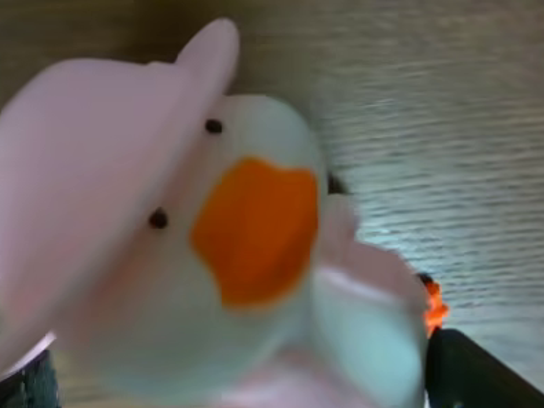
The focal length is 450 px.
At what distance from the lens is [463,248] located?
13.4cm

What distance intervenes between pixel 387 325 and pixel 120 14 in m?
0.08

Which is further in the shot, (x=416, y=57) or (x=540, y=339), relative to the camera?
(x=540, y=339)

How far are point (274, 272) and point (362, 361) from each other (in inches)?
1.01

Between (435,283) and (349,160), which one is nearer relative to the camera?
(349,160)

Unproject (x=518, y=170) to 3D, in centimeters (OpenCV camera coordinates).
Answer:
(6.5, -0.9, 12.7)

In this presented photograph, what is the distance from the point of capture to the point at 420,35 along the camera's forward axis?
0.11 metres

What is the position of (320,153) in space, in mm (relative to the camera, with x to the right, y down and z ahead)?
(11, -12, 110)

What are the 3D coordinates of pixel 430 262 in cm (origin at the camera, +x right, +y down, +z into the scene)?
(4.5, 1.7, 13.3)

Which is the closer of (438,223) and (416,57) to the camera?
(416,57)

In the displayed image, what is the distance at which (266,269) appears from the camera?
3.27 inches

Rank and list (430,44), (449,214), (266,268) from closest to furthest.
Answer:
1. (266,268)
2. (430,44)
3. (449,214)

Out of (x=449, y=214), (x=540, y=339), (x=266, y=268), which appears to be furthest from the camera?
(x=540, y=339)

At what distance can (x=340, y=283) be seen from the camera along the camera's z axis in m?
0.09

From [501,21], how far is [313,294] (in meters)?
0.08

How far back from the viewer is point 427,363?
0.09 meters

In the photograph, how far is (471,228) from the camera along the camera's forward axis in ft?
0.43

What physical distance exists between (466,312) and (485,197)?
38mm

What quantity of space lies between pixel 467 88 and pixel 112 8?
85 millimetres

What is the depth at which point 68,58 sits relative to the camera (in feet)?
0.30

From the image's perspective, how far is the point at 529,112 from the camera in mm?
121

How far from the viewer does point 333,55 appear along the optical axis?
104mm

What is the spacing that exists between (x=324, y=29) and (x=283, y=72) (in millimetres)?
13
